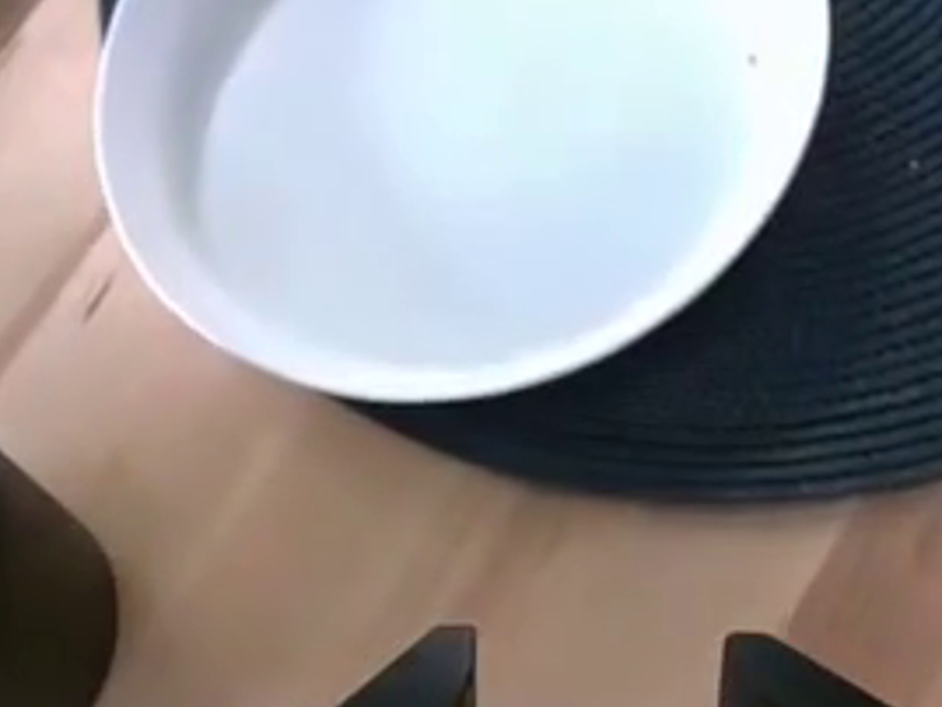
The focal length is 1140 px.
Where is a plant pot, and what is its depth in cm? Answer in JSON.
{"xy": [12, 635], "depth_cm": 23.1}
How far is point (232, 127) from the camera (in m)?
0.324
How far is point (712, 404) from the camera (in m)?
0.281
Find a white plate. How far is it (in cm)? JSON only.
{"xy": [456, 99], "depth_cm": 31.4}
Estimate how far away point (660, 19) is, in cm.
30.8
